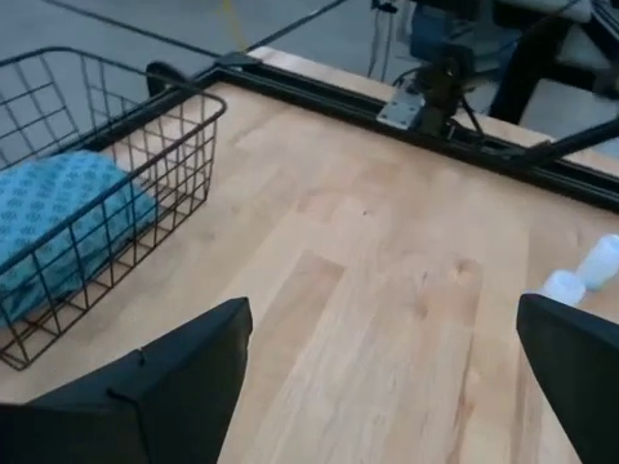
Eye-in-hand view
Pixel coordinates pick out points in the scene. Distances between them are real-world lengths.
Compute the norm of the vector from the point at column 418, row 106 to the point at column 498, row 155.
157 millimeters
Report the depth value at the point at column 418, row 106.
677 millimeters
Check whether the distance from the camera to the point at column 253, row 57 is below 1000 millimeters. True or false?
true
What distance separates the point at column 142, row 29 from the camera?
2879 millimeters
Between the point at column 360, row 250 and the point at column 79, row 35, what's the distance?
3094 millimeters
Is the point at column 360, row 250 out past 200 millimeters from the camera? True or false?
true
